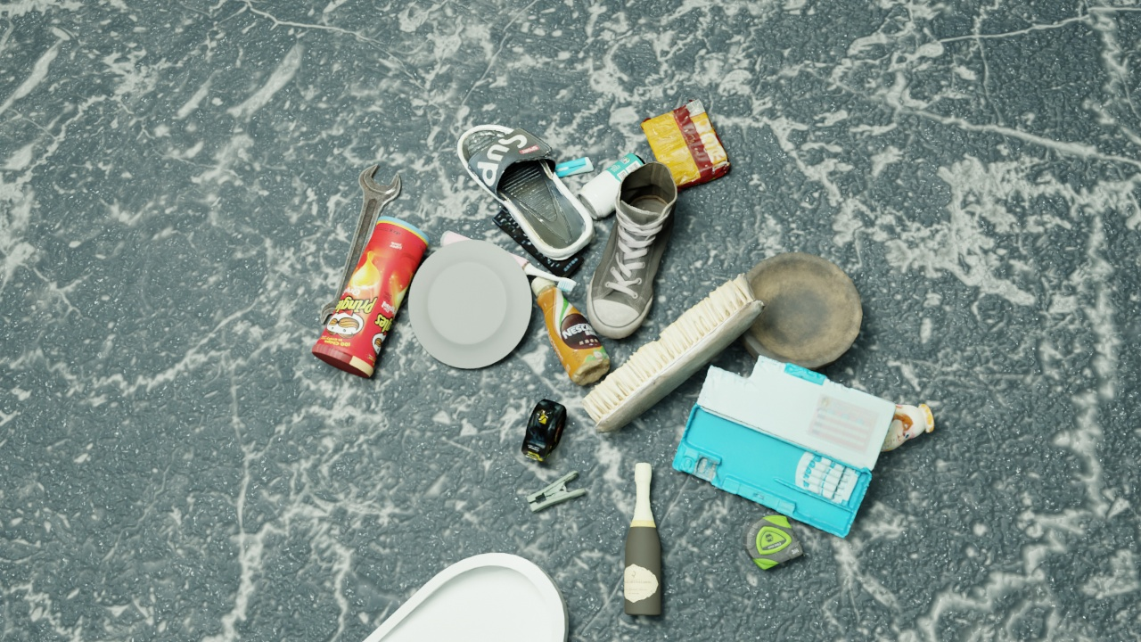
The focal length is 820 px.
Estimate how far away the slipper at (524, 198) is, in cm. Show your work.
Edges: (474, 126), (584, 247)
Actual span across the view ~ 23.5 cm
Apparent span = sqrt((584 - 474)**2 + (247 - 126)**2) = 164 px
Distance from the camera = focal length * actual span / apparent span = 820 * 23.5 / 164 = 117.5 cm
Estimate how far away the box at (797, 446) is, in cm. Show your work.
Edges: (692, 406), (871, 478)
Actual span across the view ~ 23.9 cm
Apparent span = sqrt((871 - 692)**2 + (478 - 406)**2) = 193 px
Distance from the camera = focal length * actual span / apparent span = 820 * 23.9 / 193 = 101.5 cm
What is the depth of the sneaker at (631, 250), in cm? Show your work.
Edges: (663, 164), (605, 337)
Actual span across the view ~ 24.6 cm
Apparent span = sqrt((663 - 605)**2 + (337 - 164)**2) = 182 px
Distance from the camera = focal length * actual span / apparent span = 820 * 24.6 / 182 = 110.8 cm
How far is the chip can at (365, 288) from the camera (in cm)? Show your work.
Edges: (411, 224), (339, 368)
Actual span across the view ~ 22.6 cm
Apparent span = sqrt((411 - 339)**2 + (368 - 224)**2) = 161 px
Distance from the camera = focal length * actual span / apparent span = 820 * 22.6 / 161 = 115.1 cm
